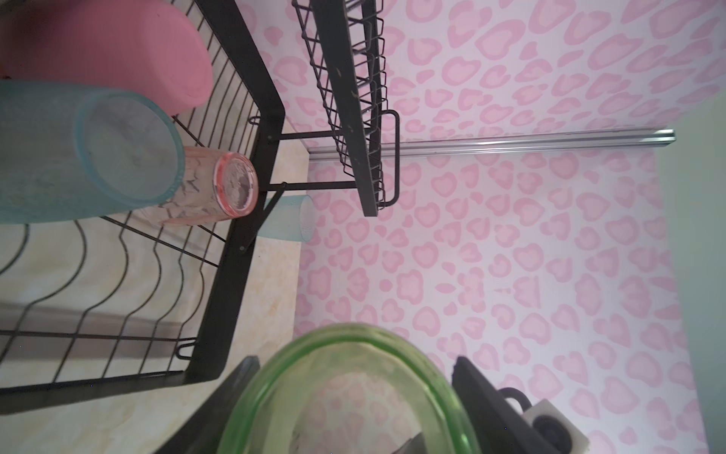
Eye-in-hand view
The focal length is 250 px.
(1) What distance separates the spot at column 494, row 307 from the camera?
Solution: 26.2 inches
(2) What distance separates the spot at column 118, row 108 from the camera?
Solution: 5.1 inches
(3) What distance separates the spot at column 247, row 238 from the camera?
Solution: 14.7 inches
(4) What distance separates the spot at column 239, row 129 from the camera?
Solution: 17.2 inches
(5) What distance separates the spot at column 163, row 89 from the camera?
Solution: 6.7 inches
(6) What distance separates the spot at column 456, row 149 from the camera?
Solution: 28.8 inches
